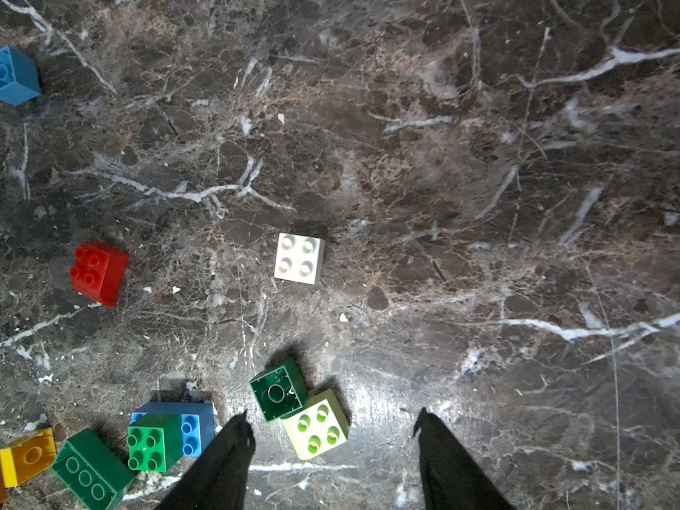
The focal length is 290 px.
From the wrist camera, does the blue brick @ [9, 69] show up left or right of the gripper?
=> left
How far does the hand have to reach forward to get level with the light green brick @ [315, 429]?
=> 0.075 meters
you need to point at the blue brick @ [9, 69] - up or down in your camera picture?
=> up
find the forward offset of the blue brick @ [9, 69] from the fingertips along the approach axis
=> 0.235 meters
